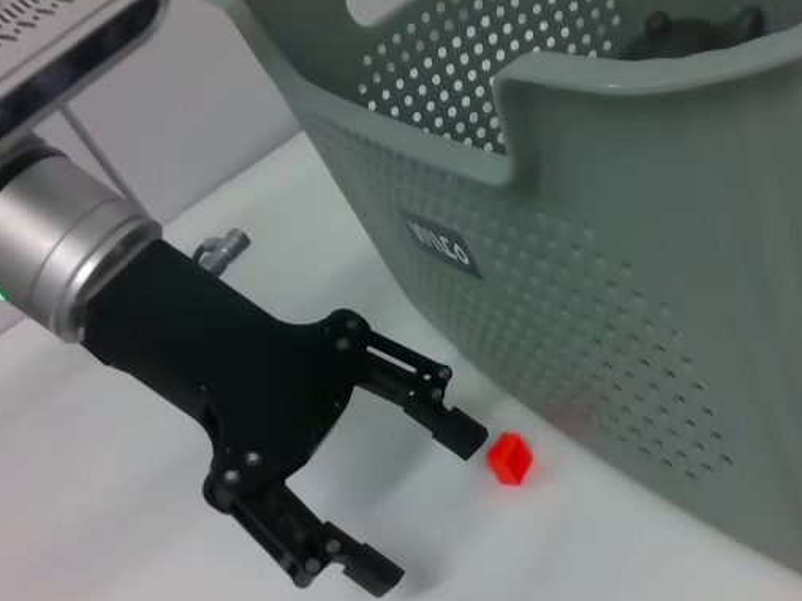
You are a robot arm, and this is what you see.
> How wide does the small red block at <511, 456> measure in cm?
1.9 cm
